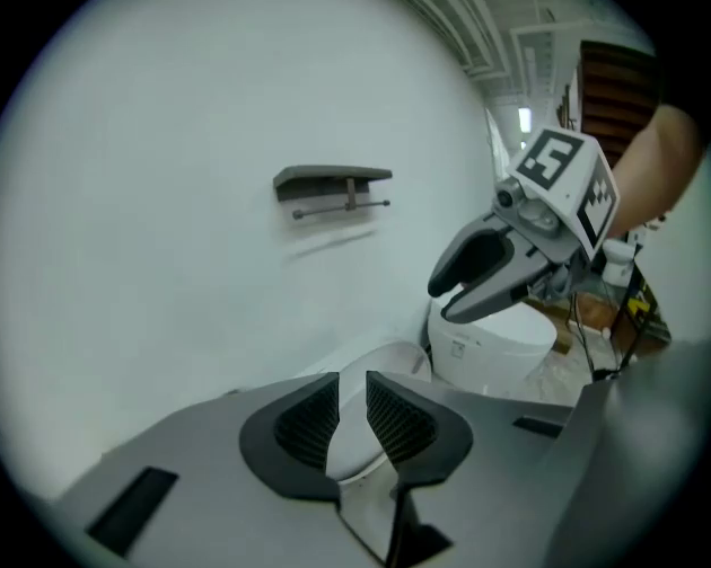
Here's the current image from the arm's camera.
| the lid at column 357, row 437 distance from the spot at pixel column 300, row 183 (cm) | 57 |
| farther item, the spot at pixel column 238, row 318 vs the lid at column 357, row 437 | spot at pixel column 238, row 318 |
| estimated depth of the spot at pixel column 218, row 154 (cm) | 24 |
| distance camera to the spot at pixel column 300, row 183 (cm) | 35 |
